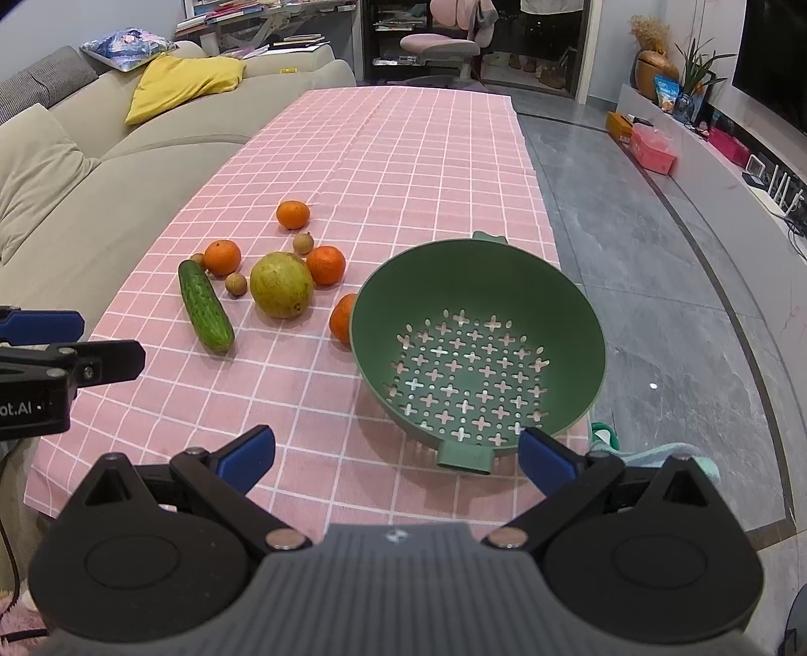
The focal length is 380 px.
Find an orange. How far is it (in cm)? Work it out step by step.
Position in the image: (326, 260)
Opposite edges: (319, 246), (335, 283)
Size in pixels = sqrt((335 - 319)**2 + (283 - 246)**2) = 40 px
True size ~ 4.4 cm
Distance from the camera = focal length * true size / size in pixels = 380 * 4.4 / 40 = 41.8 cm
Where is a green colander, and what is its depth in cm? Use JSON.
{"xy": [474, 342], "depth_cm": 36.2}
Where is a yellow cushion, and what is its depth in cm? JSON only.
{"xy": [172, 80], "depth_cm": 95.7}
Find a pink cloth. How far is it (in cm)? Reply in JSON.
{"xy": [391, 167], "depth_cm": 58.8}
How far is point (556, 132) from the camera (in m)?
1.778
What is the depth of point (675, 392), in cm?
77.1
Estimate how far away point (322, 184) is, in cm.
55.5
